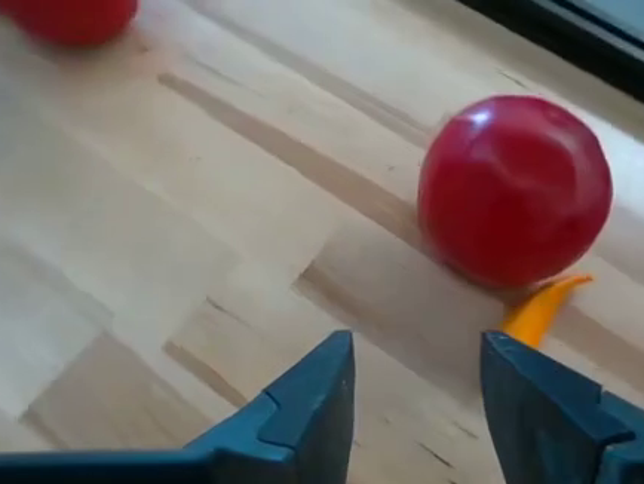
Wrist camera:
> Is the robot's tool lined up with the thin orange carrot at pixel (545, 308), allowing 0.04 m of error? (Y/N)
N
> If I want the fingers aimed exactly at the red tomato at pixel (514, 186), how do I shift them without going forward?
Correction is 0.032 m to the right and 0.027 m up.
> How far must the jaws travel forward to reach the level of the thin orange carrot at pixel (545, 308)?
Approx. 0.073 m.
> Please tell me the depth of the red tomato at pixel (514, 186) as seen from the camera.
Estimated at 0.153 m.
